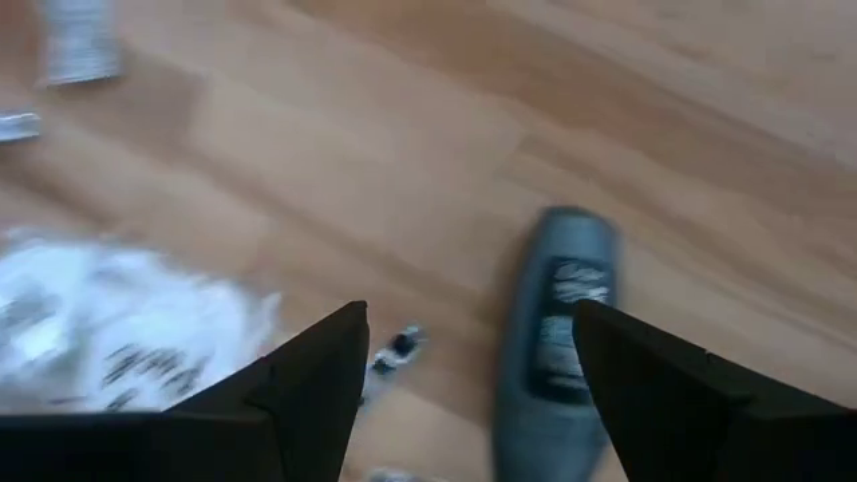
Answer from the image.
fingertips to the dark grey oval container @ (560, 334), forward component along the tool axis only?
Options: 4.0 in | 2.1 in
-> 2.1 in
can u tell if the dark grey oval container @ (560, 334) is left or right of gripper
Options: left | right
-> right
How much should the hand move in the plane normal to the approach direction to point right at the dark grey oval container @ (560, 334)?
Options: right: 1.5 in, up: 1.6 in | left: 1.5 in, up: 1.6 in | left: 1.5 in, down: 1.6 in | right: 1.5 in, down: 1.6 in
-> right: 1.5 in, down: 1.6 in
